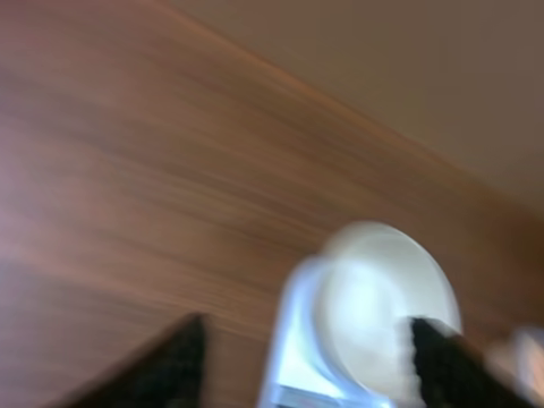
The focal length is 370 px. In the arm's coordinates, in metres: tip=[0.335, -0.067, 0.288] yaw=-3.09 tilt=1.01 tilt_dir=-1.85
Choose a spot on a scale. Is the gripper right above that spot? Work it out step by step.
Scale: at (307, 383)
Going straight down, the gripper lands at: (162, 374)
Offset right in the picture ≈ 0.139 m
Offset up in the picture ≈ -0.005 m
Picture right, in the arm's axes = (cos(yaw), sin(yaw)) = (cos(-3.09), sin(-3.09)) = (-0.999, -0.052)
Picture up, in the arm's axes = (-sin(yaw), cos(yaw)) = (0.052, -0.999)
Move = offset right × picture right + offset up × picture up = 0.139 × (-0.999, -0.052) + (-0.005) × (0.052, -0.999) = (-0.139, -0.002) m
New position = tip + move = (0.335, -0.067) + (-0.139, -0.002) = (0.196, -0.069) m
Length of the move = √((-0.139)² + (-0.002)²) = 0.139 m
Lined up (within 0.02 m)? 0.139 ≥ 0.02, so no
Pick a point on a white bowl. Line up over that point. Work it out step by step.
White bowl: at (385, 287)
Going straight down, the gripper lands at: (162, 374)
Offset right in the picture ≈ 0.227 m
Offset up in the picture ≈ 0.099 m
Picture right, in the arm's axes = (cos(yaw), sin(yaw)) = (cos(-3.09), sin(-3.09)) = (-0.999, -0.052)
Picture up, in the arm's axes = (-sin(yaw), cos(yaw)) = (0.052, -0.999)
Move = offset right × picture right + offset up × picture up = 0.227 × (-0.999, -0.052) + 0.099 × (0.052, -0.999) = (-0.222, -0.111) m
New position = tip + move = (0.335, -0.067) + (-0.222, -0.111) = (0.113, -0.178) m
Length of the move = √((-0.222)² + (-0.111)²) = 0.248 m
Lined up before the move (within 0.02 m)? 0.248 ≥ 0.02, so no
